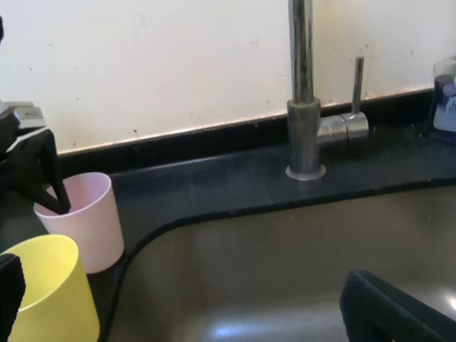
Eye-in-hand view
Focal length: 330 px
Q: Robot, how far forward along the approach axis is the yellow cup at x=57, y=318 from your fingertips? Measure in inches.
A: 2.6 in or so.
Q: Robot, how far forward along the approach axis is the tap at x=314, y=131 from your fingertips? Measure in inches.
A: 11.3 in or so.
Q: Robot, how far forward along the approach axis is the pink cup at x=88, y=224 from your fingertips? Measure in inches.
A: 6.6 in or so.
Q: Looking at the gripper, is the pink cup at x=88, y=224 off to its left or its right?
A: Pretty sure it's left.
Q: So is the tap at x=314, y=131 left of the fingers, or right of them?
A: Right.
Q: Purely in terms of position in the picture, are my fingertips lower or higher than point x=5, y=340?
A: In the picture, the fingertips appear higher than point x=5, y=340.
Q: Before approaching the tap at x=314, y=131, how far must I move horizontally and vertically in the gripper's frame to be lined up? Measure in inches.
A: The in-plane displacement from the gripper axis to the tap at x=314, y=131 amounts to 5.8 in to the right and 2.8 in down.
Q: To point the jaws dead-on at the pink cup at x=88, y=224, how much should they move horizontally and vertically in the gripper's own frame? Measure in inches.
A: To center the pink cup at x=88, y=224 on the tool axis, the gripper moves 3.5 in to the left and 4.6 in down.
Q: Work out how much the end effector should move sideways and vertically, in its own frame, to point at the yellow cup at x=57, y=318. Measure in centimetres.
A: It's 8.0 cm to the left and 10.7 cm down.
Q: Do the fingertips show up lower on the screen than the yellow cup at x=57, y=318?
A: No.
